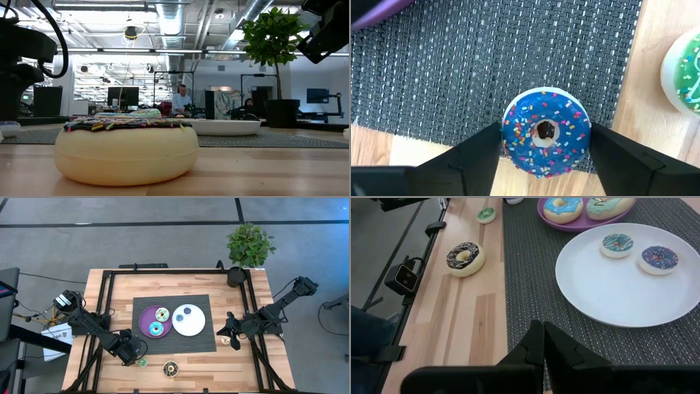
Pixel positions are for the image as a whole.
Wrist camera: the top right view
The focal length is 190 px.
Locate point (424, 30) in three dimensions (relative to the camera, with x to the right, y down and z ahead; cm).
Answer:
(-6.1, -4.1, 11.6)

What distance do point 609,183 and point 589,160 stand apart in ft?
0.116

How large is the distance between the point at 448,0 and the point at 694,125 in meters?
0.164

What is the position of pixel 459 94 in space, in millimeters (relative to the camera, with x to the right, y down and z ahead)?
(-41, -2, 118)

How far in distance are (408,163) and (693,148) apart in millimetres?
180

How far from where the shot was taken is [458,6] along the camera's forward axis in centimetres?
11.2

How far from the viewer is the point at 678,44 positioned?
9.8 centimetres

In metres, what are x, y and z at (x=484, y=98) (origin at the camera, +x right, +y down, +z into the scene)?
(-0.025, 0.000, 0.117)

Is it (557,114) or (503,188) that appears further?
(503,188)

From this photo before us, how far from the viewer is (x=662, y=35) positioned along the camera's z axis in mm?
106

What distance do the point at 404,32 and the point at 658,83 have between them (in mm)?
154

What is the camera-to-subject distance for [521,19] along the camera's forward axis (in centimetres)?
11.0

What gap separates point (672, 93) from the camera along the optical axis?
9.6cm

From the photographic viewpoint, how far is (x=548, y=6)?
108 millimetres

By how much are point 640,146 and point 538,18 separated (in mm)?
83

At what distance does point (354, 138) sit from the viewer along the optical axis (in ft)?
0.417

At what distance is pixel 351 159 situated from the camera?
0.129 m

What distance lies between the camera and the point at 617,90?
0.364ft

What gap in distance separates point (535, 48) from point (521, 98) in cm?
3.4
